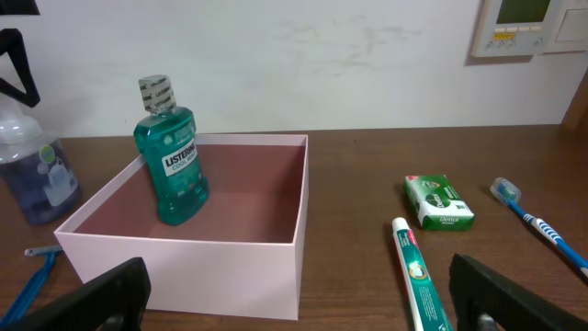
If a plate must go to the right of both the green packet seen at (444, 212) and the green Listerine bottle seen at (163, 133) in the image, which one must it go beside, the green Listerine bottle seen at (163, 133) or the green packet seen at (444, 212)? The green packet.
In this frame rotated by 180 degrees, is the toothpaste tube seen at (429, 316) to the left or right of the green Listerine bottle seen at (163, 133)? Left.
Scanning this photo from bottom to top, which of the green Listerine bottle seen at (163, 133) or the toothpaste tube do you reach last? The green Listerine bottle.
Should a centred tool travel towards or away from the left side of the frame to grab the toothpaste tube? Away from.
